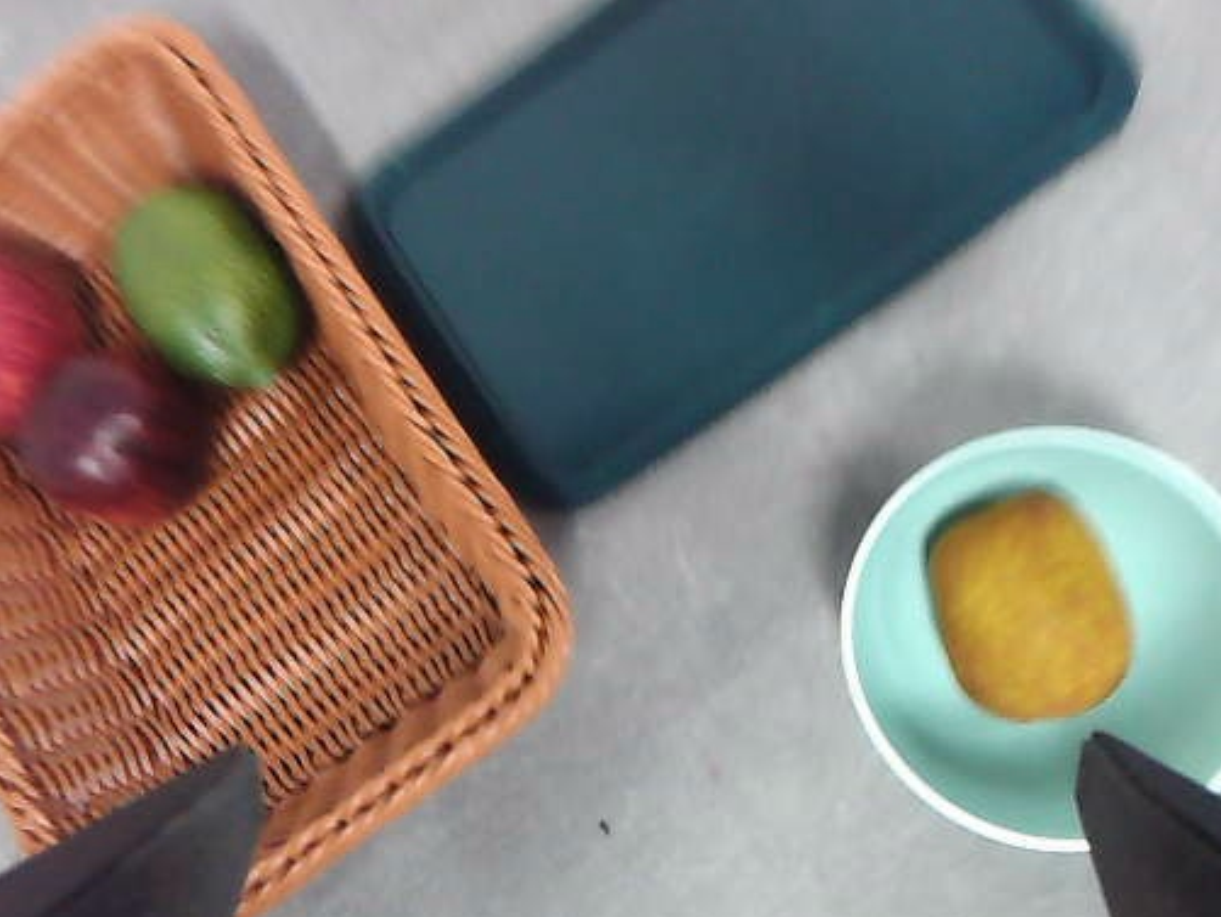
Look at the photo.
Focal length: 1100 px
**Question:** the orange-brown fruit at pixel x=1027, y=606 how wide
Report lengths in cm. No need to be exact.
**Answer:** 5

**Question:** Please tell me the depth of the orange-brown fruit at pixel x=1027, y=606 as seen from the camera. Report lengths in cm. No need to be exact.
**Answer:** 33

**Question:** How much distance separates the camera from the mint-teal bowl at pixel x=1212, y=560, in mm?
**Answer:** 338

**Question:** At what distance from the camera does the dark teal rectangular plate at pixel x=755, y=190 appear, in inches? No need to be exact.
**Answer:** 16

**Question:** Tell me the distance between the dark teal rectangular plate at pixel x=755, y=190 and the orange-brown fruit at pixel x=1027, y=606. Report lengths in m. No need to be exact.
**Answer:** 0.18

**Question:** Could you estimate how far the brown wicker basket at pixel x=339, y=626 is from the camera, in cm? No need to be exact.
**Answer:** 41

